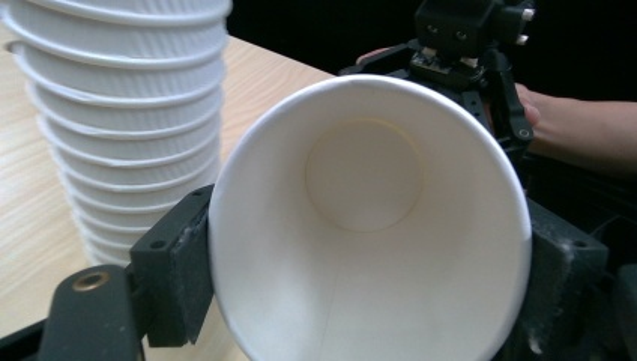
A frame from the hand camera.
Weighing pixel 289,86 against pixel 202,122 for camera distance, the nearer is pixel 202,122.
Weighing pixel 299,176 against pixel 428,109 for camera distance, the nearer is pixel 428,109.
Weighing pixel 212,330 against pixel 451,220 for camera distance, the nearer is pixel 451,220.
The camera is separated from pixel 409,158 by 12 centimeters.
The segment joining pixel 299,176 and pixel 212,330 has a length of 13 centimeters.
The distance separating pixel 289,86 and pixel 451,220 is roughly 42 centimeters.
